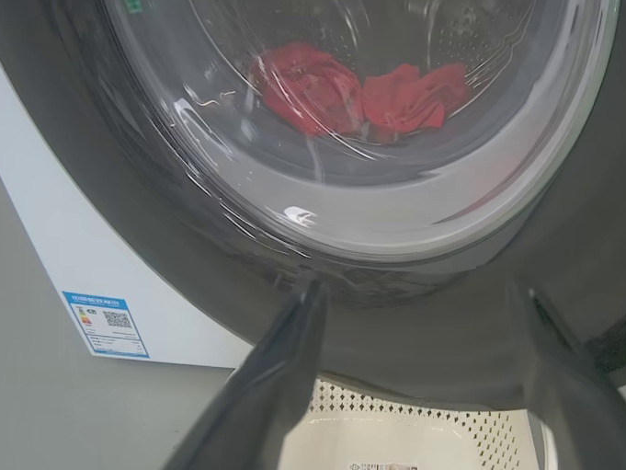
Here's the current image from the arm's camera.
Camera distance of the blue label at (105,324)? about 57.6 cm
Find the depth of the spot at (142,323). about 56.6 cm
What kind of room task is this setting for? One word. Laundry
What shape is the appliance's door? The appliance's door is round.
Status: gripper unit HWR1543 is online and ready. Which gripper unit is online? The gripper unit online is HWR1543.
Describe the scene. A gripper with two dark fingers is in front of a white appliance with a large round, dark-rimmed door. Red cloth is visible through the clear part of the door. A pale basket with small holes sits below, and a label is stuck on the appliance's lower left.
